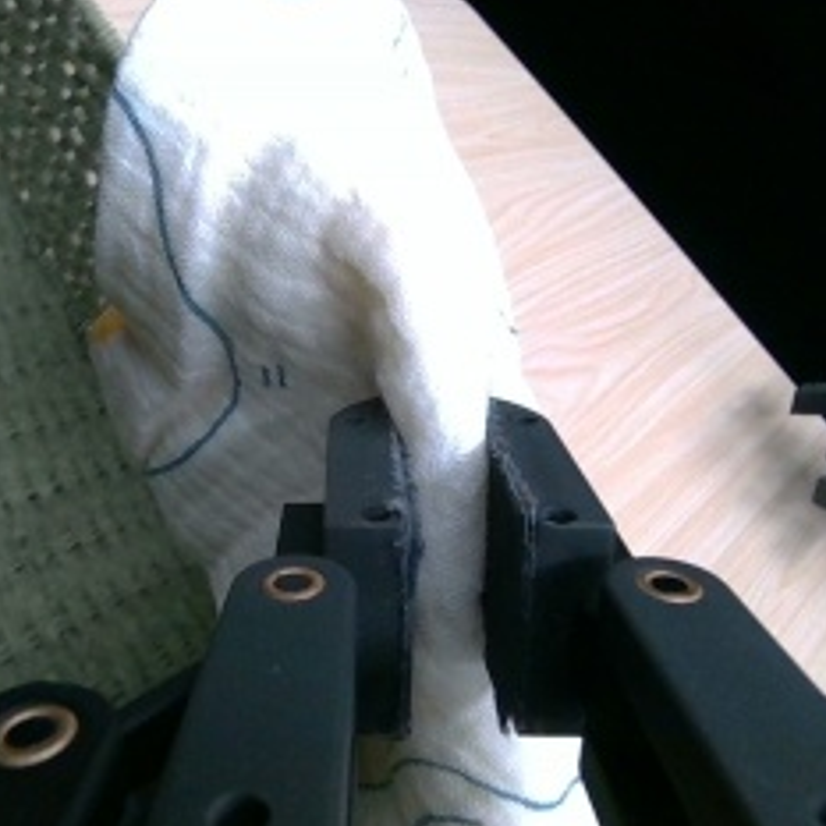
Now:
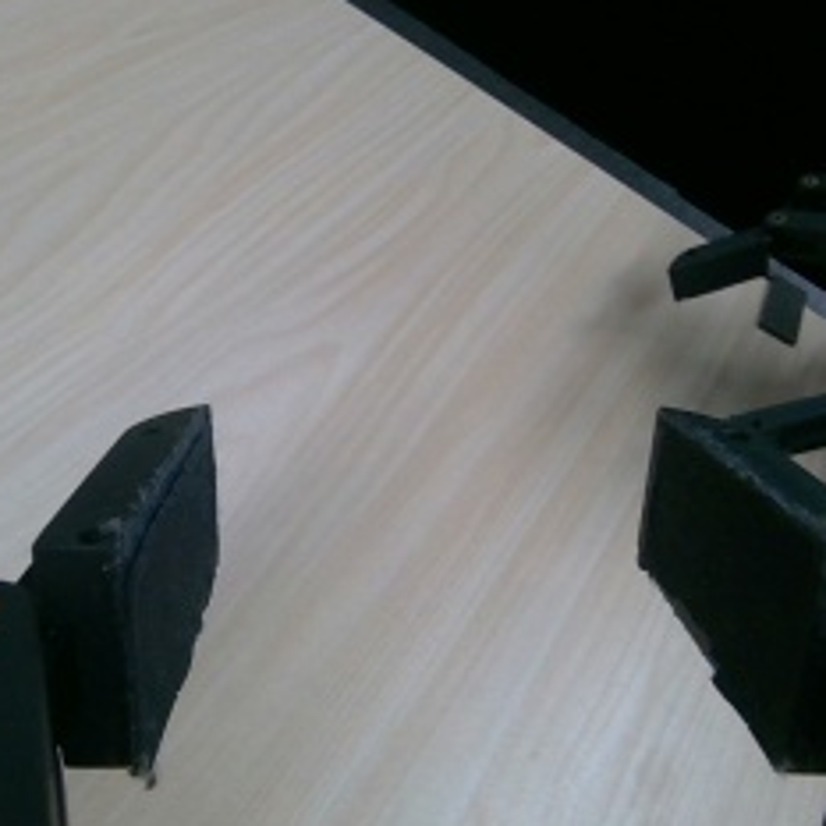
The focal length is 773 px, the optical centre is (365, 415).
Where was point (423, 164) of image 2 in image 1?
[645, 282]
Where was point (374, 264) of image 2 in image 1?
[617, 330]
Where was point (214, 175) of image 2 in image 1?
[534, 242]
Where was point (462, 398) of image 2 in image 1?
[663, 426]
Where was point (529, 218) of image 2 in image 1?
[703, 338]
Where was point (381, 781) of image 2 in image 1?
hidden
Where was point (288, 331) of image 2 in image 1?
[574, 349]
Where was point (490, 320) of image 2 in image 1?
[679, 389]
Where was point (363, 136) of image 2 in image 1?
[613, 251]
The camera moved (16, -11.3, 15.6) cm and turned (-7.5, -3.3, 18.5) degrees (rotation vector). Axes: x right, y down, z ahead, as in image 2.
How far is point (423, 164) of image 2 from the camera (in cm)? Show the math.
In image 1: (645, 282)
Lens distortion: small
Without the rotation = (645, 282) rotated by (7.5, 3.3, -18.5) degrees = (631, 76)
Disparity in x = 631 - 423 = 208 px
Pixels from centre = 631 - 365 = 266 px
Depth = (focal length × move right - pixels from centre × move ahead) / disparity = (773 × 16 - 266 × 15.6) / 208 = (12368 - 4149.6) / 208 = 8218.4 / 208 = 39.5 cm
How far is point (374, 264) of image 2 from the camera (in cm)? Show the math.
In image 1: (617, 330)
Lens distortion: small
Without the rotation = (617, 330) rotated by (7.5, 3.3, -18.5) degrees = (616, 137)
Disparity in x = 616 - 374 = 242 px
Pixels from centre = 616 - 365 = 251 px
Depth = (focal length × move right - pixels from centre × move ahead) / disparity = (773 × 16 - 251 × 15.6) / 242 = (12368 - 3915.6) / 242 = 8452.4 / 242 = 34.9 cm
